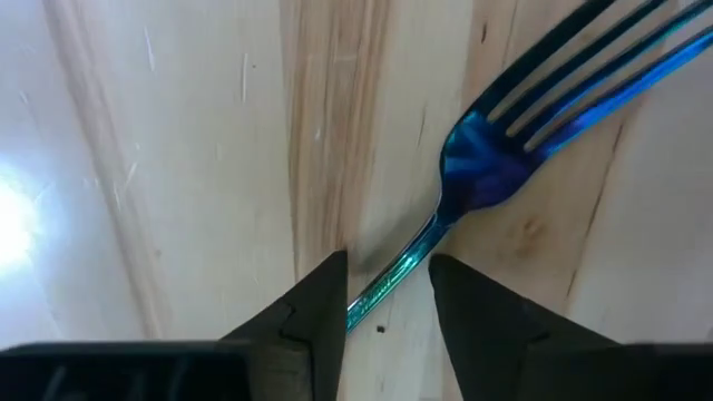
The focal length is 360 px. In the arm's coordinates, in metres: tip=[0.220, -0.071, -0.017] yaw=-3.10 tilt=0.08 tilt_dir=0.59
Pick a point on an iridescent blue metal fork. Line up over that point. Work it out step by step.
Iridescent blue metal fork: at (491, 167)
Going straight down, the gripper lands at: (393, 266)
Gap right in the image ≈ 0.023 m
Gap up in the image ≈ 0.034 m
Image right, in the arm's axes = (cos(yaw), sin(yaw)) = (cos(-3.10), sin(-3.10)) = (-0.999, -0.042)
Image up, in the arm's axes = (-sin(yaw), cos(yaw)) = (0.042, -0.999)
Move = gap right × image right + gap up × image up = 0.023 × (-0.999, -0.042) + 0.034 × (0.042, -0.999) = (-0.022, -0.035) m
New position = tip + move = (0.220, -0.071) + (-0.022, -0.035) = (0.198, -0.106) m
Length of the move = √((-0.022)² + (-0.035)²) = 0.041 m
Lined up already (within 0.02 m)? 0.041 ≥ 0.02, so no
